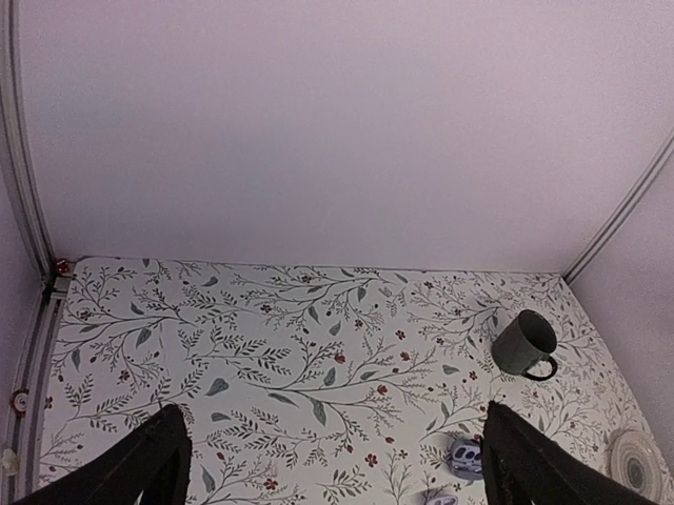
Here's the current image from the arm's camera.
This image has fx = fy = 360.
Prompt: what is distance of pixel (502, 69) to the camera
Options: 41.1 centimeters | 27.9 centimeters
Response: 41.1 centimeters

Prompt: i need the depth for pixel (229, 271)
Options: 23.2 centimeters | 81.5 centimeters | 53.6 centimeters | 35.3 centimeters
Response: 53.6 centimeters

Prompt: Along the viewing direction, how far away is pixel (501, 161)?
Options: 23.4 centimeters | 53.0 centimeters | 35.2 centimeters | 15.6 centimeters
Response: 53.0 centimeters

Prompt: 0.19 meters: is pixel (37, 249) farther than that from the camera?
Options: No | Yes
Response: Yes

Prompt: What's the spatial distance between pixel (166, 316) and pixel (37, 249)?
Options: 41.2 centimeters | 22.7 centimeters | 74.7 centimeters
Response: 22.7 centimeters

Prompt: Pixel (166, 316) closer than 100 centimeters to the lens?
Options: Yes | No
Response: Yes

